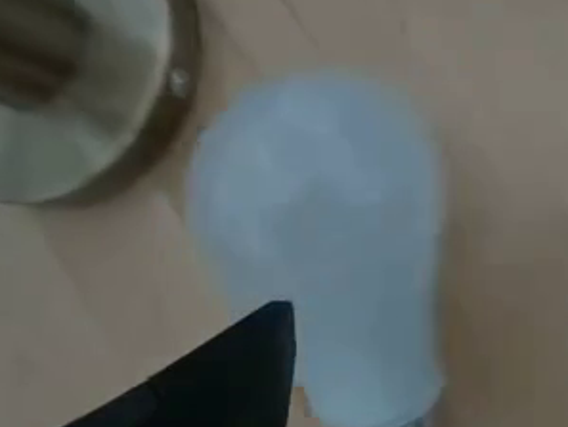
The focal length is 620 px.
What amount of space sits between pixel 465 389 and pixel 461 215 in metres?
0.045

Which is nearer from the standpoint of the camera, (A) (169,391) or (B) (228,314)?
(A) (169,391)

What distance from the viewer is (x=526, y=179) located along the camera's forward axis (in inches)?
6.01

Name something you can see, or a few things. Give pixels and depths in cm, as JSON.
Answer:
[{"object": "lightbulb", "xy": [324, 249], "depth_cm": 16.2}]

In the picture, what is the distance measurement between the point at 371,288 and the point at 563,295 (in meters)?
0.048

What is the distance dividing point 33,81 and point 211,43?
5.0cm

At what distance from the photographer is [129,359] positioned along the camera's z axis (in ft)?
0.656

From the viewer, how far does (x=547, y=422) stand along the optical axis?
0.146 metres

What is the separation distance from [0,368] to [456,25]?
180 millimetres

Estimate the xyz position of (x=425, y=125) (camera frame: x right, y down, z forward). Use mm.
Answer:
(38, -24, 164)

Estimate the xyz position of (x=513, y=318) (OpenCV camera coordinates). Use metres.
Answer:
(0.058, 0.027, 0.152)

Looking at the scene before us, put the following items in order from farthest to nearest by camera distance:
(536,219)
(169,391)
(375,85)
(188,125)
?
(188,125) → (375,85) → (536,219) → (169,391)

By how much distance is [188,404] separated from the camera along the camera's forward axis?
7.0 centimetres

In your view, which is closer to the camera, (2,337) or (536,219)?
(536,219)

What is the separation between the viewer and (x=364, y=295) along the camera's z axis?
0.159 metres

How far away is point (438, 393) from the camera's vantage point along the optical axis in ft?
0.519

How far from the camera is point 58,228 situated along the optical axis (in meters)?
0.214

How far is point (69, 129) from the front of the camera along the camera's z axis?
7.73 inches
